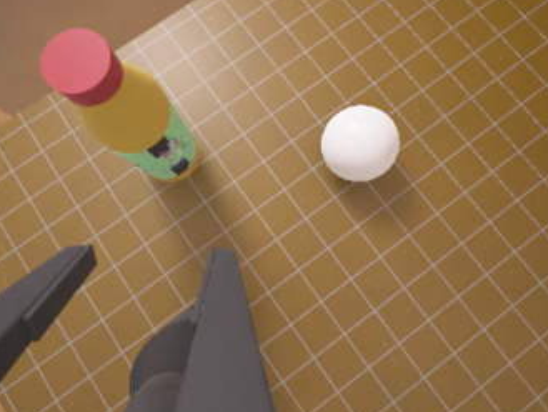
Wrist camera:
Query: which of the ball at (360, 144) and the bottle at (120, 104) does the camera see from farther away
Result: The ball.
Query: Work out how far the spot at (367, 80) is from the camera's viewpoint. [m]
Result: 0.290 metres.
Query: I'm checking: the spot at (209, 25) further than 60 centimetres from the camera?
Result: Nope.
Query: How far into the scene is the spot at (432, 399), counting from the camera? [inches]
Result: 10.2 inches.
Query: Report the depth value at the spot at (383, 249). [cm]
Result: 27.3 centimetres.
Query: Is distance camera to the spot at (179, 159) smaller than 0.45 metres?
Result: Yep.
